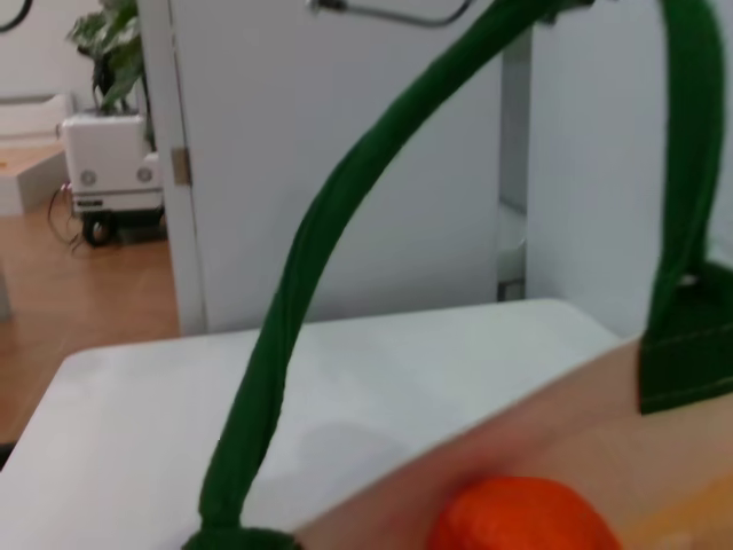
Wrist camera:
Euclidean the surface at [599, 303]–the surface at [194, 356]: 45.1 cm
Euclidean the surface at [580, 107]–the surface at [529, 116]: 12.7 cm
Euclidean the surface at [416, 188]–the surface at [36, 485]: 49.6 cm
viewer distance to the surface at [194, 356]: 74.7 cm
